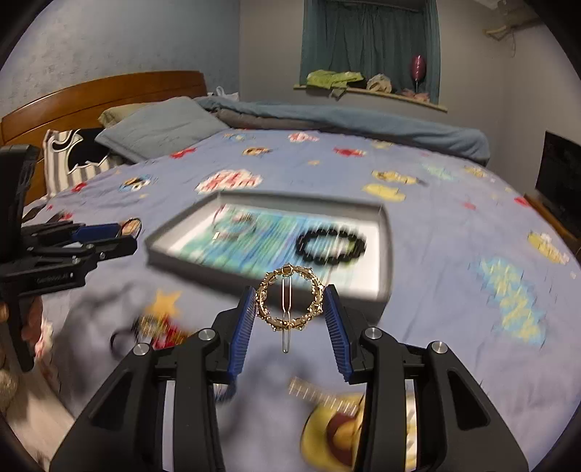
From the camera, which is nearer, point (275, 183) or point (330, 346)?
point (330, 346)

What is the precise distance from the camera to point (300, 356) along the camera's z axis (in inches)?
6.44

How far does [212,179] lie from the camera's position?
531 millimetres

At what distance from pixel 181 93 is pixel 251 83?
3.532ft

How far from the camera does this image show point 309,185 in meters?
0.480

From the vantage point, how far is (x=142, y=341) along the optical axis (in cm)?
17.6

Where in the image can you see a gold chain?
(316,394)

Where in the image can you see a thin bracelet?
[234, 227]

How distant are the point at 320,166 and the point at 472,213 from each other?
42.2cm

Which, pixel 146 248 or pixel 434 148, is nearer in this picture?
pixel 146 248

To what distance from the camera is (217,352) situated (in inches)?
2.76

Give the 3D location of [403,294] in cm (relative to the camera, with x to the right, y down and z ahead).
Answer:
(12.3, 5.9, 21.0)

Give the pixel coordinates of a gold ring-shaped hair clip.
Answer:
(289, 298)

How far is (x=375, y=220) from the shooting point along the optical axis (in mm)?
322

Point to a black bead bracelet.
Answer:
[331, 245]

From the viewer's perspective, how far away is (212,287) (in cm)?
23.0

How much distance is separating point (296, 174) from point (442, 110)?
2168 millimetres

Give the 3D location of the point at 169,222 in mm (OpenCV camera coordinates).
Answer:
(-176, -25, 300)

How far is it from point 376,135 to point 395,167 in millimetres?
528

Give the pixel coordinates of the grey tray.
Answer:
(385, 254)

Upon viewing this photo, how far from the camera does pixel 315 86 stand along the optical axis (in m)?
1.892

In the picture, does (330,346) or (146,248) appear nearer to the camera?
(330,346)
